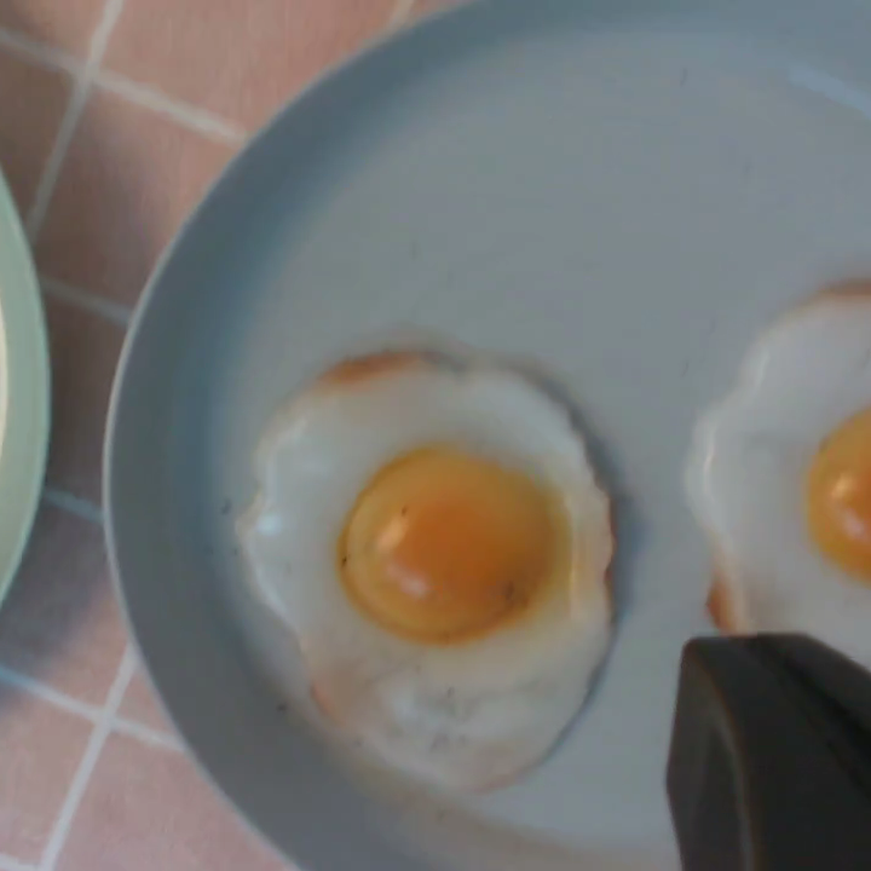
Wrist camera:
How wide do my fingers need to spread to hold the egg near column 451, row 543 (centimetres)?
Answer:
6.6 centimetres wide.
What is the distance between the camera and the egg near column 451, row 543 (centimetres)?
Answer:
It's roughly 20.7 centimetres from the lens.
